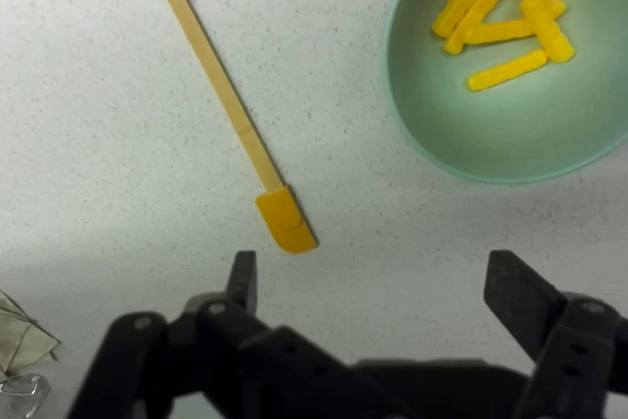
Prompt: Tell me the width of the yellow blade located at x=278, y=210 in the real world. Answer in millimetres. No need to be exact. Tell me briefly.
Response: Close to 34 mm.

Prompt: Which is at less depth: the mint-green bowl or the yellow blade located at x=278, y=210? Tell me briefly.
Response: The closer one is the mint-green bowl.

